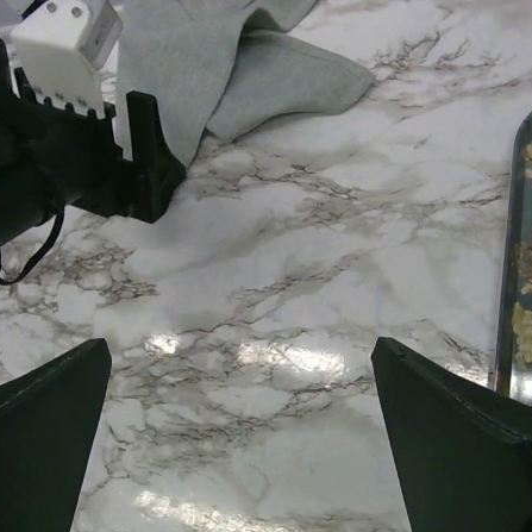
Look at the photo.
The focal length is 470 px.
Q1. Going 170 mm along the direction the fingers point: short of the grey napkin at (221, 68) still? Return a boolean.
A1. true

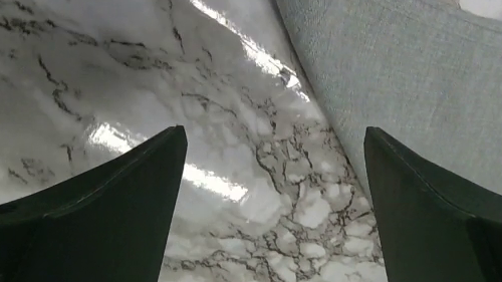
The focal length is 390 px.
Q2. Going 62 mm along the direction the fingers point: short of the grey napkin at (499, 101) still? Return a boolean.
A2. true

